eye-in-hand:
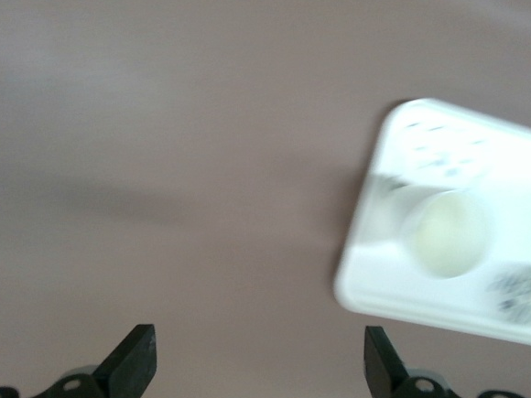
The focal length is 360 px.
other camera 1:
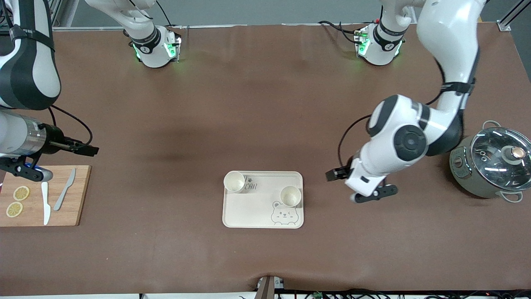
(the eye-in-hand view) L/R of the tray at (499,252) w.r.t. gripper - right
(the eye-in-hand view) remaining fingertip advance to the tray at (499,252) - 220 mm
